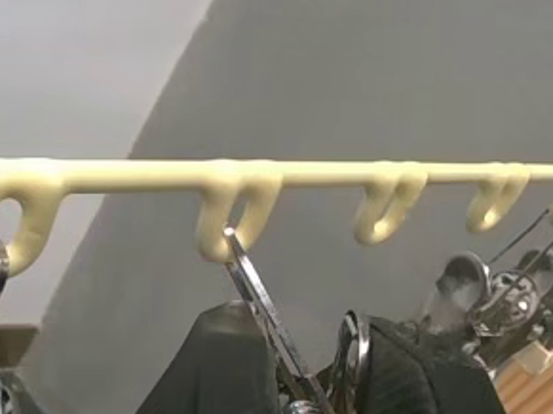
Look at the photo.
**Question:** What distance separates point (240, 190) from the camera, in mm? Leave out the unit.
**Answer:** 109

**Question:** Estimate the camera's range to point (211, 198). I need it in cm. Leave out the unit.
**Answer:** 10.3

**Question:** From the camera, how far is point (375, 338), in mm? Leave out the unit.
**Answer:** 95

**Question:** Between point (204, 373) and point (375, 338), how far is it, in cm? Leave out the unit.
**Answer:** 2.7

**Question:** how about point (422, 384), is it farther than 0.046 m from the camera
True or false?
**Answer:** True

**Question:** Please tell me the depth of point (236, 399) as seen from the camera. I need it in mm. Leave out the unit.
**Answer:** 72

